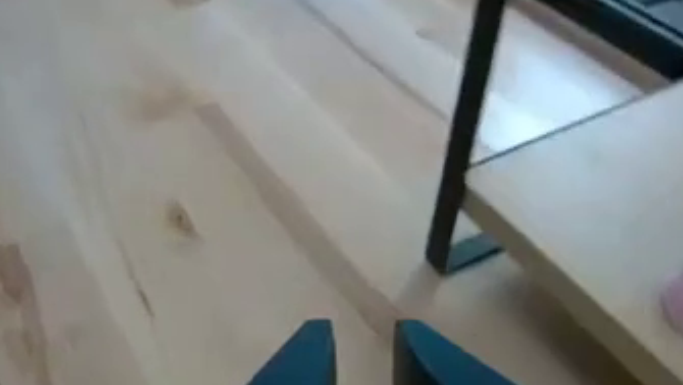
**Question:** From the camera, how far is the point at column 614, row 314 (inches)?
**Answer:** 7.5 inches

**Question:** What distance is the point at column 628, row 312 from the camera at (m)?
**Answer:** 0.192 meters

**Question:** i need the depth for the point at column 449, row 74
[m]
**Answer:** 0.365 meters

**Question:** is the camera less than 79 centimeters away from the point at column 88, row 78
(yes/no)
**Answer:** yes

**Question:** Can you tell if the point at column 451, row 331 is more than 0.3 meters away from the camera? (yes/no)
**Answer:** no

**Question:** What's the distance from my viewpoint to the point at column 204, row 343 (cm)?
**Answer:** 22.5 centimeters

